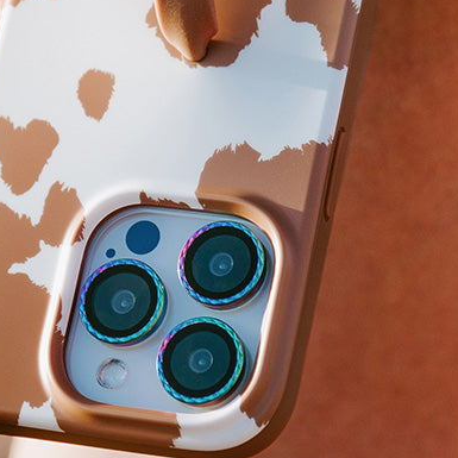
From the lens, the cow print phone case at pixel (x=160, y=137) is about 0.32 meters away.
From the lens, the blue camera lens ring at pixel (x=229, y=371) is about 0.30 meters away.
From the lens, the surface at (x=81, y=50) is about 0.33 meters away.
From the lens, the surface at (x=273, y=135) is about 0.31 meters away.
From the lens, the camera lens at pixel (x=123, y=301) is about 0.32 meters away.
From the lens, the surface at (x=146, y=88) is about 0.33 meters away.
